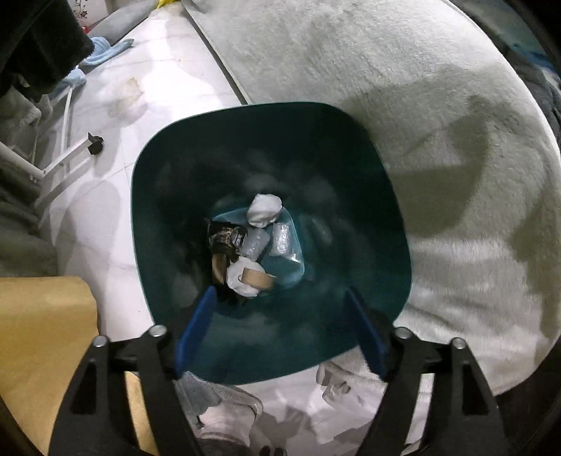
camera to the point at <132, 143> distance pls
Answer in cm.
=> That's 41.3 cm.
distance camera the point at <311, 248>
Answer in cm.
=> 41.4 cm from the camera.
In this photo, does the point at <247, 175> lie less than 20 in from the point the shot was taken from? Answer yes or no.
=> Yes.
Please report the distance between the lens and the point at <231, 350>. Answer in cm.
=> It's about 17.3 cm away.
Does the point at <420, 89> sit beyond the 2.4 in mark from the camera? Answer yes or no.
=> Yes.
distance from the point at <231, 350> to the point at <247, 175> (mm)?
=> About 232 mm, straight-line.
